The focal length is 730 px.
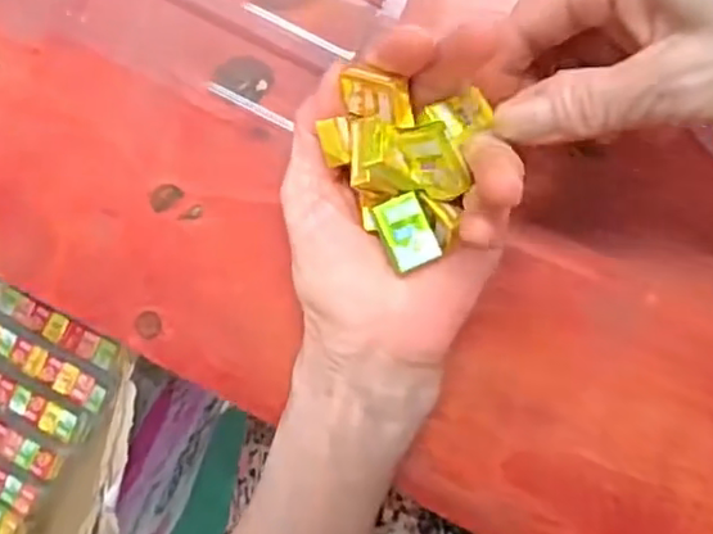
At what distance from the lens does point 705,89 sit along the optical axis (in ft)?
0.626

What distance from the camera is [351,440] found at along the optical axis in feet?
0.936

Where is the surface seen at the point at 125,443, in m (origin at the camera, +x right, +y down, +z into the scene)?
(-0.123, 0.090, 0.397)

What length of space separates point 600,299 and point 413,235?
0.096 metres

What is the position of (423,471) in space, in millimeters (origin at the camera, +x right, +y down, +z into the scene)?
(27, 83, 323)

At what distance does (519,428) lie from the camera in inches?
12.49

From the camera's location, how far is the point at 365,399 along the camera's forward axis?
0.916ft

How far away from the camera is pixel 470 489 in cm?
32.1

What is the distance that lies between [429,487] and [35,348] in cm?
48.9

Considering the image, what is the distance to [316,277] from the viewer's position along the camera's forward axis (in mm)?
264

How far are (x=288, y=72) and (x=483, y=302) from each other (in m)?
0.128

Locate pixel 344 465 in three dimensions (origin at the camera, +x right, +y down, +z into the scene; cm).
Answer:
(-0.5, 7.2, 28.9)

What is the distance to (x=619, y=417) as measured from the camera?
31.0cm

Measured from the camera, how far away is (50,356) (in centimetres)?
67.9

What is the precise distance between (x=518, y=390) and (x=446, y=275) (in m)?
0.079

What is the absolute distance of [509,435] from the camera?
0.318m

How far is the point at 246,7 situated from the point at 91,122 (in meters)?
0.089

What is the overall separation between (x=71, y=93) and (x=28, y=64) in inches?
1.00
